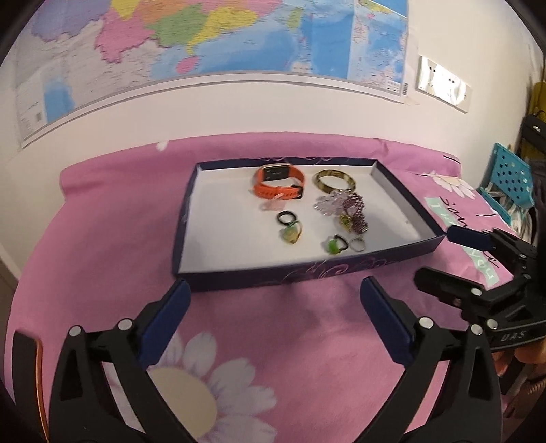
Guess how far the shallow dark-blue box tray at pixel x=259, y=278 is from the lens. Measure in inches. No need to be exact. Write numbers in words.
Seven inches
Tell me how far into the scene the map at pixel x=205, y=51 sits, measured from the camera. Measure in inches. No need to be exact. Write numbers in words.
Nine inches
From where this photo was taken, how far away is the surface at x=278, y=71? Measure in inches. No need to be exact. Write numbers in words.
Eleven inches
